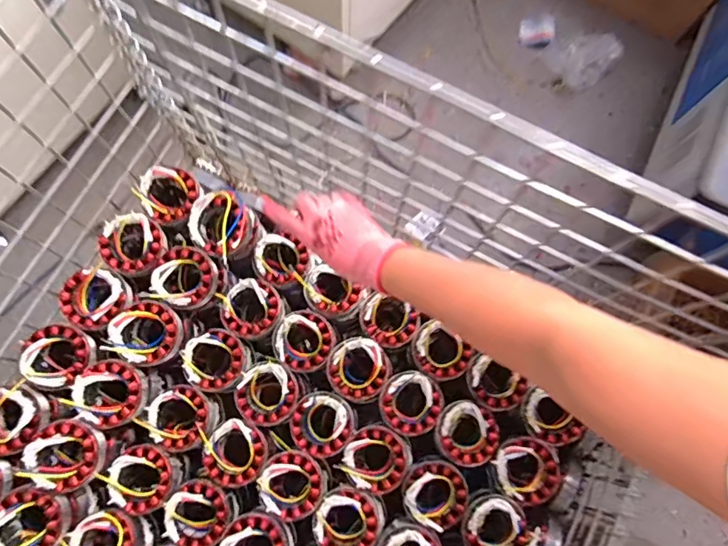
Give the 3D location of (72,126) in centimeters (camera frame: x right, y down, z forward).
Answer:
(-33.9, -17.1, 58.9)

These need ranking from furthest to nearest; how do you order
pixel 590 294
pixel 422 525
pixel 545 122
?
1. pixel 545 122
2. pixel 422 525
3. pixel 590 294

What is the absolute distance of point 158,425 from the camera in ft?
2.288

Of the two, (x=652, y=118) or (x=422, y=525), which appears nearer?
(x=422, y=525)

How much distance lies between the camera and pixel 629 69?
1.290 metres

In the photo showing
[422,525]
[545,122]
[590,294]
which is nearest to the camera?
[590,294]

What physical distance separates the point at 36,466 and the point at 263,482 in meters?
0.281

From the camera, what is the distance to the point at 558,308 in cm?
34.5

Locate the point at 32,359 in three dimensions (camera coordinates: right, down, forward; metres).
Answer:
(-0.437, 0.115, 0.667)

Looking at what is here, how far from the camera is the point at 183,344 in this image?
2.357ft

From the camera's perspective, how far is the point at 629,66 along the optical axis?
1288mm

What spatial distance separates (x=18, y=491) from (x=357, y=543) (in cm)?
43.4

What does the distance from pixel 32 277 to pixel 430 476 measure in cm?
57.5

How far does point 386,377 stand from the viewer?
727 mm

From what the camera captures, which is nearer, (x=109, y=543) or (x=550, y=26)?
(x=109, y=543)

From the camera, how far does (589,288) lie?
1.774 feet

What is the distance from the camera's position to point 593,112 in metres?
1.295

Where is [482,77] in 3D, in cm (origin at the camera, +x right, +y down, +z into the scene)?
(31.6, -52.4, 135.4)

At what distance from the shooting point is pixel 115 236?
71.8cm

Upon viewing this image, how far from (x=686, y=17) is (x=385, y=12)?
768 mm

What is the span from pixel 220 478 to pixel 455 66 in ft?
3.799

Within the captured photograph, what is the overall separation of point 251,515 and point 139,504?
0.496 ft

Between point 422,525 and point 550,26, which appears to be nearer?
point 422,525
